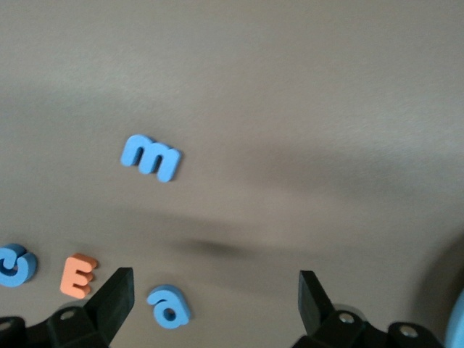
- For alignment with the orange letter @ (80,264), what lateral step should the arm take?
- Relative to the jaws, the side-to-side position of the orange letter @ (80,264) is 4.2 inches to the left.
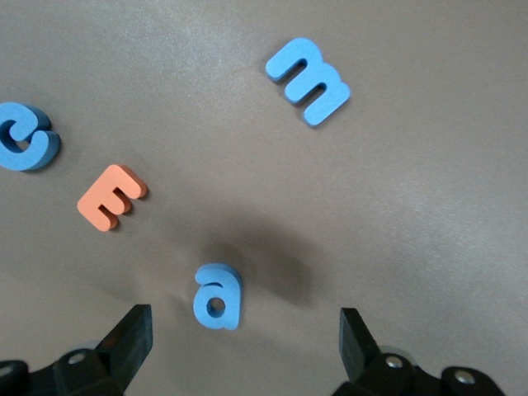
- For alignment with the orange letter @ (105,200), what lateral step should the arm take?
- Relative to the jaws, the side-to-side position of the orange letter @ (105,200) is 2.7 inches to the left.
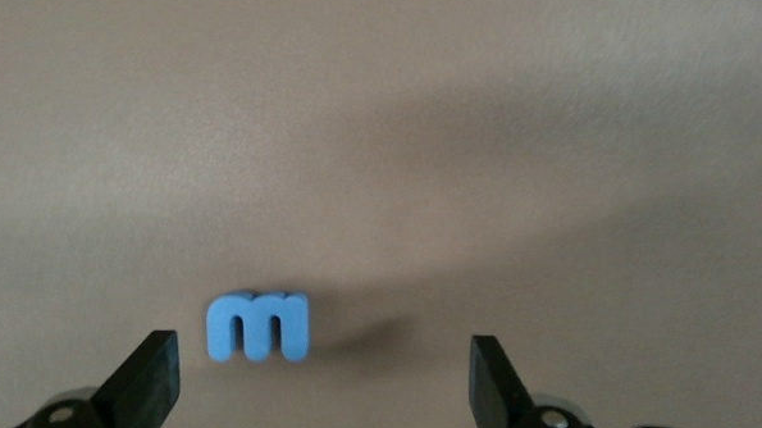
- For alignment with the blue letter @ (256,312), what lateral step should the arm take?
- Relative to the jaws, the side-to-side position of the blue letter @ (256,312) is 1.0 inches to the left.
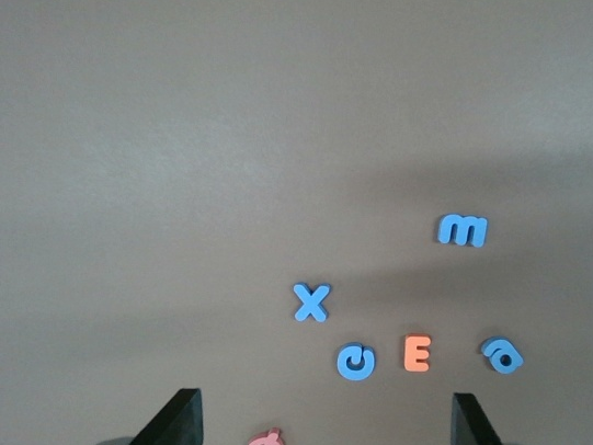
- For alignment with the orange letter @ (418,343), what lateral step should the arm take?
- Relative to the jaws, the side-to-side position of the orange letter @ (418,343) is 2.5 inches to the right.
